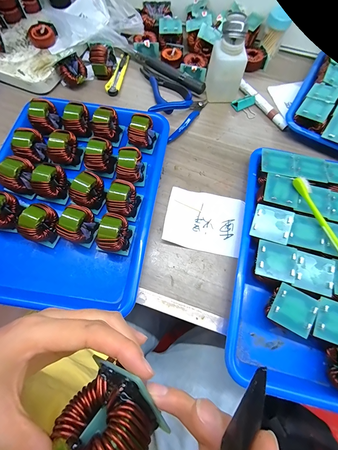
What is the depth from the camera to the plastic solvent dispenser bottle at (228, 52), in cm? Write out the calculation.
Edges: (241, 12), (217, 103)
True size across the line of sight ≈ 16.1 cm
Size in pixels = √((241 − 217)² + (103 − 12)²) = 94 px
Focal length ≈ 220 px
Depth = focal length × true size / size in pixels = 220 × 16.1 / 94 = 37.7 cm
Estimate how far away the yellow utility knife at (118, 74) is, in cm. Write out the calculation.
Edges: (129, 55), (108, 94)
True size across the line of sight ≈ 8.8 cm
Size in pixels = √((129 − 108)² + (94 − 55)²) = 44 px
Depth = focal length × true size / size in pixels = 220 × 8.8 / 44 = 44.0 cm
